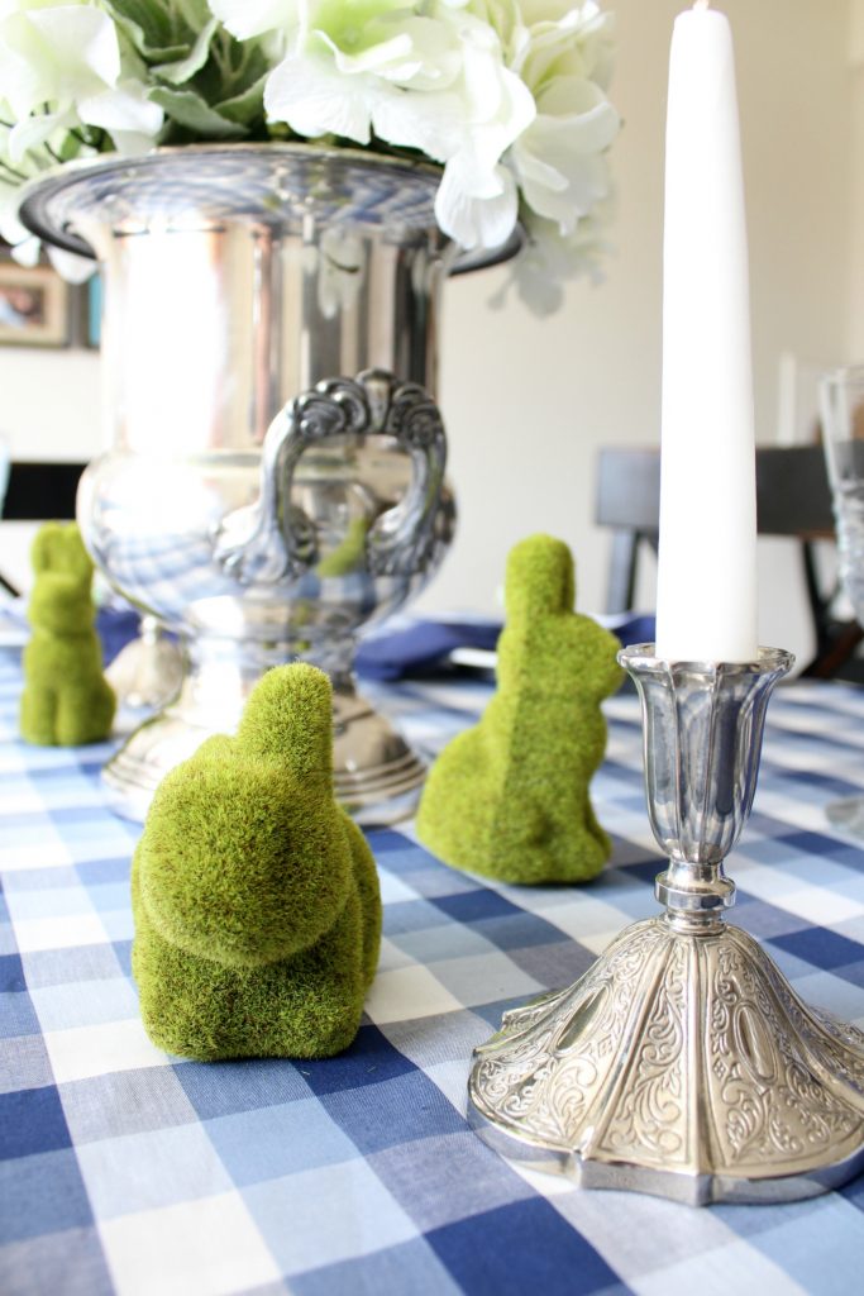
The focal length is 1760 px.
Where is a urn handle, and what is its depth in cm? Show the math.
Pixel: (318, 422)
Edge pixels: (227, 572), (432, 400)
Span in pixels = √((432 − 227)² + (572 − 400)²) = 268 px
Real span ≈ 10.3 cm
Distance = focal length × real span / span in pixels = 1760 × 10.3 / 268 = 67.6 cm
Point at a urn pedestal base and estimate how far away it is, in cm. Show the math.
Pixel: (219, 710)
Edge pixels: (133, 734), (424, 762)
Span in pixels = √((424 − 133)² + (762 − 734)²) = 292 px
Real span ≈ 11.9 cm
Distance = focal length × real span / span in pixels = 1760 × 11.9 / 292 = 71.7 cm
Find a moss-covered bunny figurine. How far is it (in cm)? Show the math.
Pixel: (257, 889)
Edge pixels: (240, 1057), (276, 667)
Span in pixels = √((276 − 240)² + (1057 − 667)²) = 392 px
Real span ≈ 10.8 cm
Distance = focal length × real span / span in pixels = 1760 × 10.8 / 392 = 48.5 cm
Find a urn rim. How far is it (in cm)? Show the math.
Pixel: (256, 153)
Edge pixels: (30, 180), (524, 230)
Span in pixels = √((524 − 30)² + (230 − 180)²) = 497 px
Real span ≈ 18.7 cm
Distance = focal length × real span / span in pixels = 1760 × 18.7 / 497 = 66.2 cm
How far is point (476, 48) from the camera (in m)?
0.613
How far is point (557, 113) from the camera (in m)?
0.660
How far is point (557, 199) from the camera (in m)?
0.667
